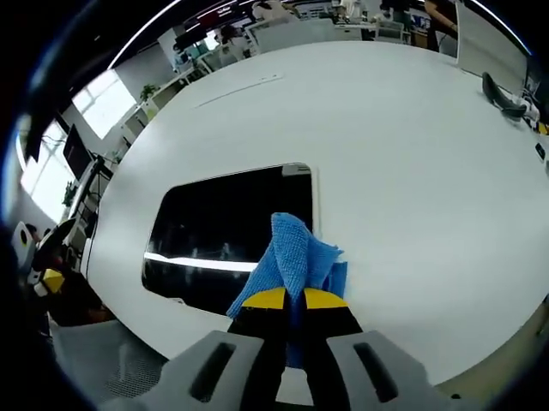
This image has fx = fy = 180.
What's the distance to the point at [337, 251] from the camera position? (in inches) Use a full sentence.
The distance between the lens and the point at [337, 251] is 4.6 in.
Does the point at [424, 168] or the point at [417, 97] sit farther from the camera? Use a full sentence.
As for the point at [424, 168] and the point at [417, 97], the farther away is the point at [417, 97].
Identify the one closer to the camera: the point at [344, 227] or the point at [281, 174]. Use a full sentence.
The point at [344, 227] and the point at [281, 174] differ in depth, and the closer of them is the point at [344, 227].
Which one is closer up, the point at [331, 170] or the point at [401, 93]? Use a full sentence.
Between the point at [331, 170] and the point at [401, 93], the lens is nearest to the point at [331, 170].
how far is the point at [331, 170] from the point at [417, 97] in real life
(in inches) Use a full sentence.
The Euclidean distance from the point at [417, 97] to the point at [331, 170] measures 10.7 in.
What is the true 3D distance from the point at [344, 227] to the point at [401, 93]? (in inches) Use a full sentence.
Taking depth into account, the point at [344, 227] and the point at [401, 93] are 11.9 in apart.
